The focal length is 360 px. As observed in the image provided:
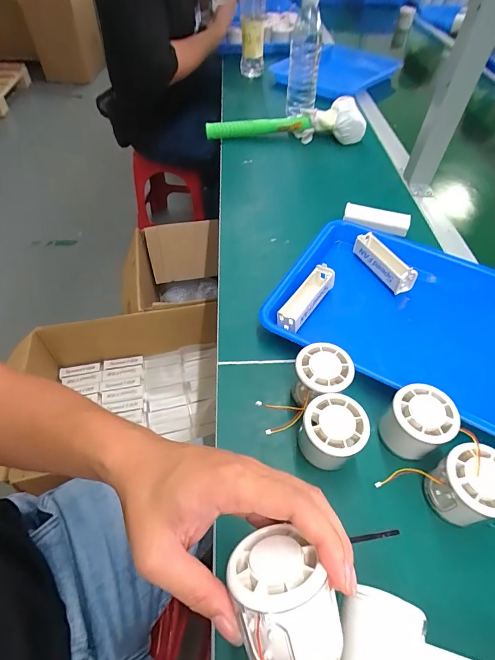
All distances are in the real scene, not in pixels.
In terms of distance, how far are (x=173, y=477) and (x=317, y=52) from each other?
801mm

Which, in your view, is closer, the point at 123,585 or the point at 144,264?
the point at 123,585

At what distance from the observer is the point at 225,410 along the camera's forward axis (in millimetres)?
396

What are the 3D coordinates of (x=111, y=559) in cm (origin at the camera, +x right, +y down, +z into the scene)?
(-15.9, 26.8, 41.6)

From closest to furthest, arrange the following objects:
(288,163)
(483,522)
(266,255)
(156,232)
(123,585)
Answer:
(483,522), (123,585), (266,255), (288,163), (156,232)

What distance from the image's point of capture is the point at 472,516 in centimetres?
32.0

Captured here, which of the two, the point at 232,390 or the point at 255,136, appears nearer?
the point at 232,390

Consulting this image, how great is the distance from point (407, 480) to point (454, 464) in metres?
0.052

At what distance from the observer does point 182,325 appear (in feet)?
3.009

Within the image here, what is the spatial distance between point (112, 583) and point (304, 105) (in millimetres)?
902

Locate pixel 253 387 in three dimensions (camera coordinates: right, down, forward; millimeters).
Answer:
(7, 66, 408)

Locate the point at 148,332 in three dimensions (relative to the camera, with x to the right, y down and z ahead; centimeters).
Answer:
(-25.5, 0.7, 92.0)

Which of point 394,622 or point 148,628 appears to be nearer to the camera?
point 394,622

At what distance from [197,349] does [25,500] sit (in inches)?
22.32

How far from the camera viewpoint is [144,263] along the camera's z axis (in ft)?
3.680

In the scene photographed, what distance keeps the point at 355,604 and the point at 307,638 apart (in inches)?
3.34

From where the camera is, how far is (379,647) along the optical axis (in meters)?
0.236

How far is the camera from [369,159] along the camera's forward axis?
2.251ft

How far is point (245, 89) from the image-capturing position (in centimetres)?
91.3

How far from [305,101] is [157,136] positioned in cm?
60.1

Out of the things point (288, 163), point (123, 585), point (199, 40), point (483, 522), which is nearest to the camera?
point (483, 522)

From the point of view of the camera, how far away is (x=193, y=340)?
95.9 cm

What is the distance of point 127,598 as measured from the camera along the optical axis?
0.410m
